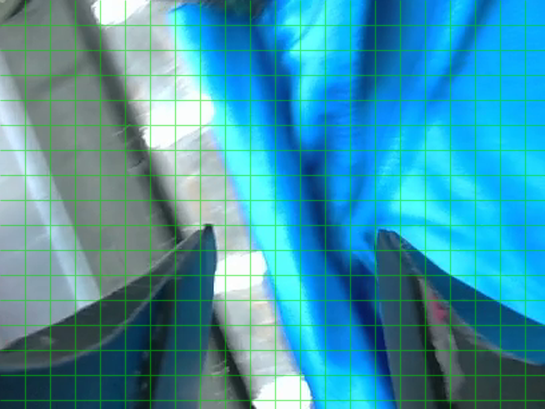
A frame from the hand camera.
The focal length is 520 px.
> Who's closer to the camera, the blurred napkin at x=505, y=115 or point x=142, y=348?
Point x=142, y=348.
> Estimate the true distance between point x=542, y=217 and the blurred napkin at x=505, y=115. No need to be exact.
4 cm.
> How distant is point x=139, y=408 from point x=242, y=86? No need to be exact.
16 cm.
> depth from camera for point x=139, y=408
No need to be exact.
8 cm.
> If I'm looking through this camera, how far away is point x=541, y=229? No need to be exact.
18 cm.
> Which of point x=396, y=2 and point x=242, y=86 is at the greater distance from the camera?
Point x=242, y=86.
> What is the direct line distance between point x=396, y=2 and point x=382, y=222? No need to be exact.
9 cm.
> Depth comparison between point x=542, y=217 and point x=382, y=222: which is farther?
Point x=382, y=222.
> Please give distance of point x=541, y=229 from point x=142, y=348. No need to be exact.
15 cm.
